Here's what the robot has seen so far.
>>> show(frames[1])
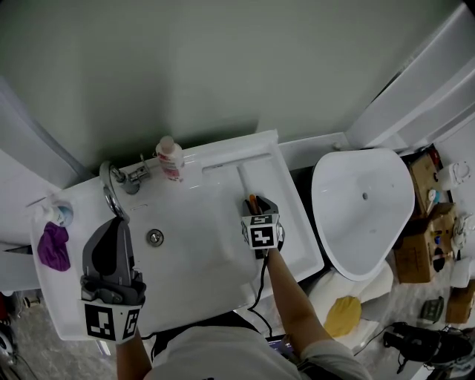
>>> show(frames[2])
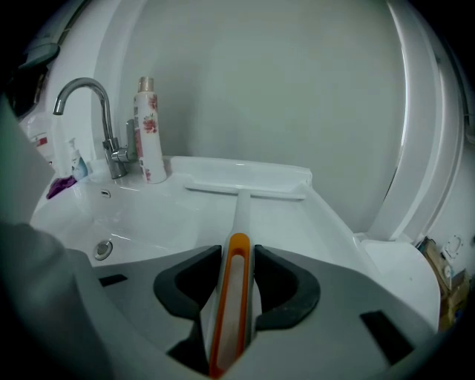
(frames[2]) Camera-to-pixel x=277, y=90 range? 26.9 centimetres.
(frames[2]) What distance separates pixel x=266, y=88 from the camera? 27.0 centimetres.
